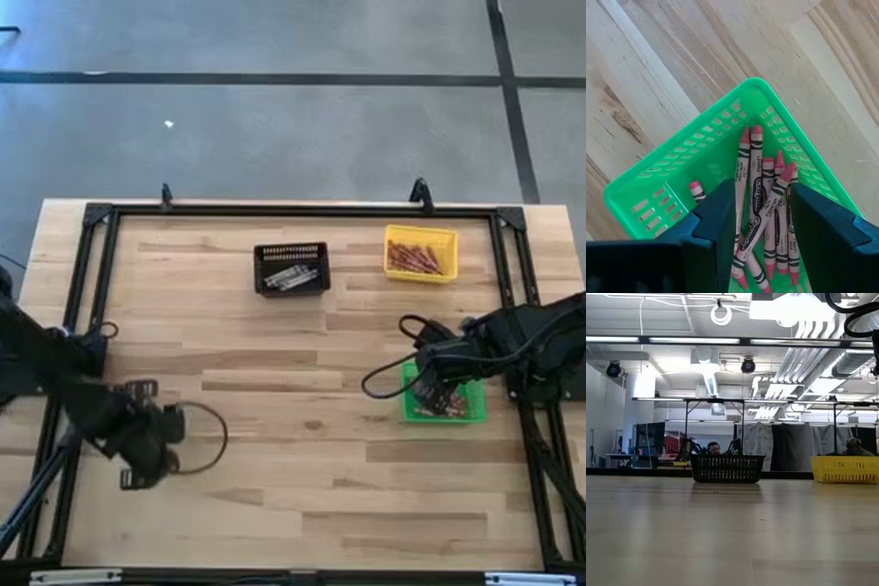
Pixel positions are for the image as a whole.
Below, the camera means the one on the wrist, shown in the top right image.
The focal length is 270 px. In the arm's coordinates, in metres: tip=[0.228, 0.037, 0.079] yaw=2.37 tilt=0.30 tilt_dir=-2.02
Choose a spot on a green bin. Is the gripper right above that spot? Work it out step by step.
Green bin: pixel (683, 176)
Spot straight below the gripper: (771, 164)
Offset right in the image ≈ -0.067 m
Offset up in the image ≈ -0.010 m
Image right, in the arm's axes = (cos(yaw), sin(yaw)) = (cos(2.37), sin(2.37)) = (-0.717, 0.697)
Image up, in the arm's axes = (-sin(yaw), cos(yaw)) = (-0.697, -0.717)
Move = offset right * image right + offset up * image up = -0.067 * (-0.717, 0.697) + (-0.010) * (-0.697, -0.717) = (0.055, -0.040) m
New position = tip + move = (0.228, 0.037) + (0.055, -0.040) = (0.283, -0.003) m
Distance to move = sqrt(0.055^2 + (-0.040)^2) = 0.068 m
Lined up (within 0.02 m)? 0.068 >= 0.02, so no
